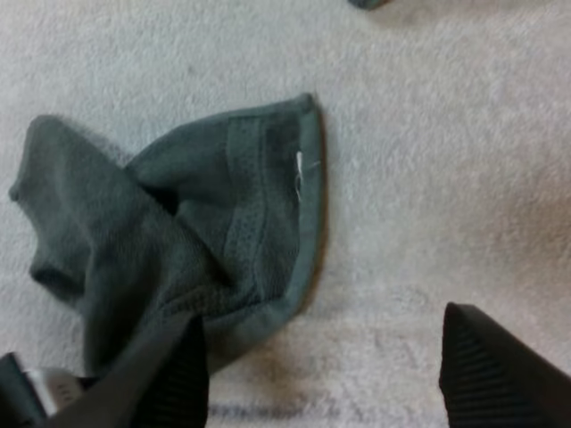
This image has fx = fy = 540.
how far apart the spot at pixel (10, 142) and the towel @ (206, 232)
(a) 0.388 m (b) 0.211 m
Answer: b
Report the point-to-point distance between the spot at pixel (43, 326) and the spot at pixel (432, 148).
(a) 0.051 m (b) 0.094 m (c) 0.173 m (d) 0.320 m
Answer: d
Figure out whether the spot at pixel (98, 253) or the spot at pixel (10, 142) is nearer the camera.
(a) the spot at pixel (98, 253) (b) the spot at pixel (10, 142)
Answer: a
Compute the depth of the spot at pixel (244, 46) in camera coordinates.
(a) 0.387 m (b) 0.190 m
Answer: a
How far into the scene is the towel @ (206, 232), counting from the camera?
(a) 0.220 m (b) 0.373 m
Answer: b
